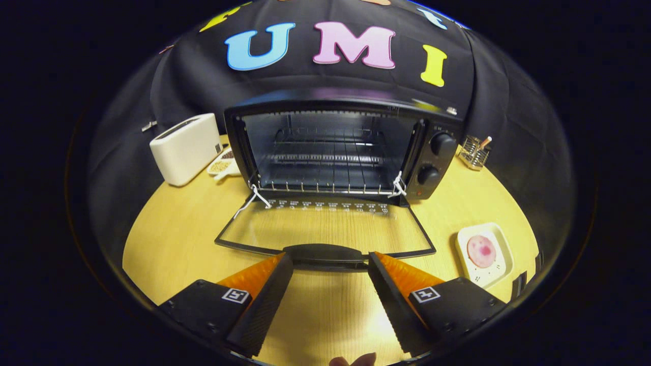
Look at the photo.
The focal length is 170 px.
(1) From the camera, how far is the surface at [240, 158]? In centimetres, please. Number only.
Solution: 23.0
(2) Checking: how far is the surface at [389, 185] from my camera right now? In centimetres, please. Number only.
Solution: 27.4
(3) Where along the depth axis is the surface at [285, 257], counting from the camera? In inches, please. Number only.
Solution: 5.3
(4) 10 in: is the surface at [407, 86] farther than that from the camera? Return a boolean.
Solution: True
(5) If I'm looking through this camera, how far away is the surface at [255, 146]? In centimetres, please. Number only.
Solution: 24.2
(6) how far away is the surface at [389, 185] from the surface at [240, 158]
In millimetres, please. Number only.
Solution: 251
